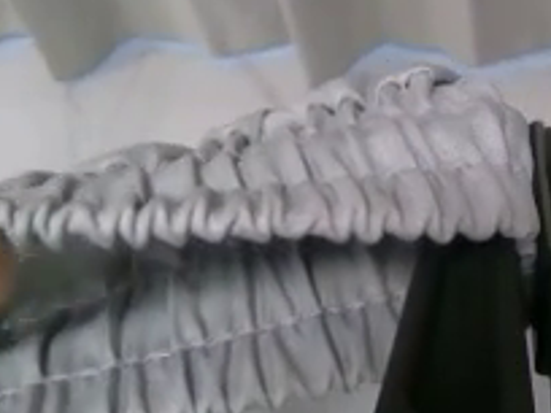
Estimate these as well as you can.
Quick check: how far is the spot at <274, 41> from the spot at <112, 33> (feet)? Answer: About 0.9 ft.
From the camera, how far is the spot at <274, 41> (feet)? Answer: About 4.5 ft.
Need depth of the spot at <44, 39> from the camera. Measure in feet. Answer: About 4.6 ft.
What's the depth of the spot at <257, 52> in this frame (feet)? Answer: About 4.6 ft.
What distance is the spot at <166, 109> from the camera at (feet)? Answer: About 4.5 ft.
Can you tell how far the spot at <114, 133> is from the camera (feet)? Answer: About 4.5 ft.
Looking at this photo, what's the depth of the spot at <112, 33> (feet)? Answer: About 4.8 ft.
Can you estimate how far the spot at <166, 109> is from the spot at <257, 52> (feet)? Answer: About 0.5 ft.
